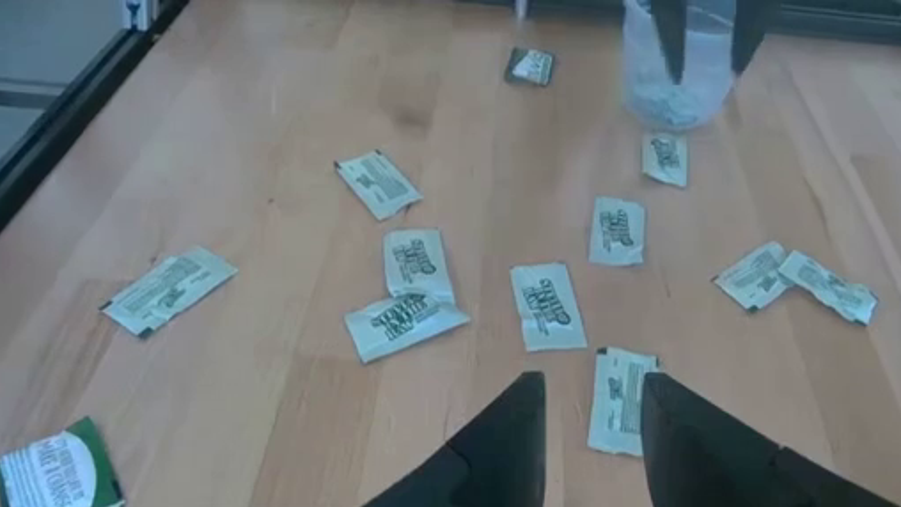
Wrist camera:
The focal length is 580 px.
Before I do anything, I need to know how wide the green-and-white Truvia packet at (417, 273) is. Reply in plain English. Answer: Measured across, the green-and-white Truvia packet at (417, 273) comes to 36 mm.
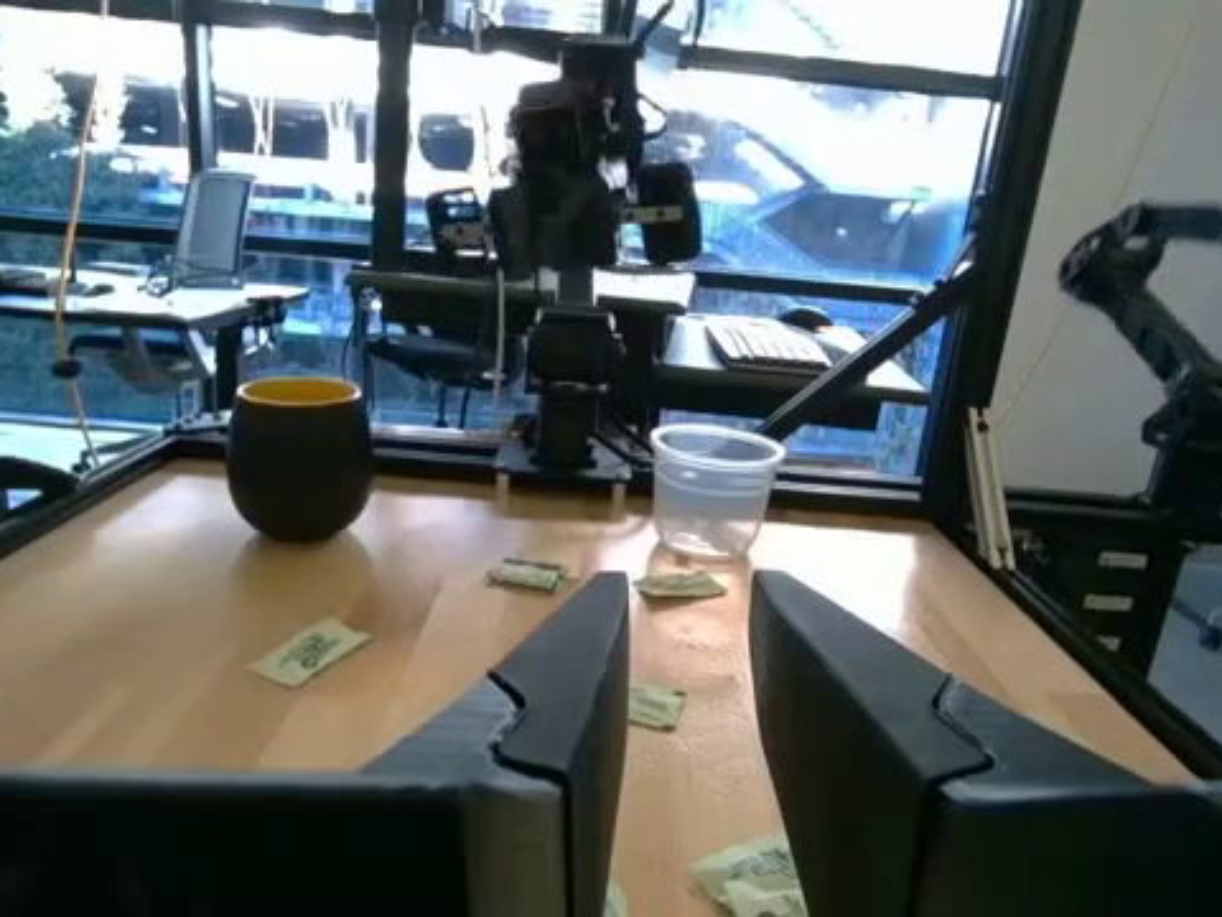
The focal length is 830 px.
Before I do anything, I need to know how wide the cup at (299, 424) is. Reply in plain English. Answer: Measured across, the cup at (299, 424) comes to 100 mm.
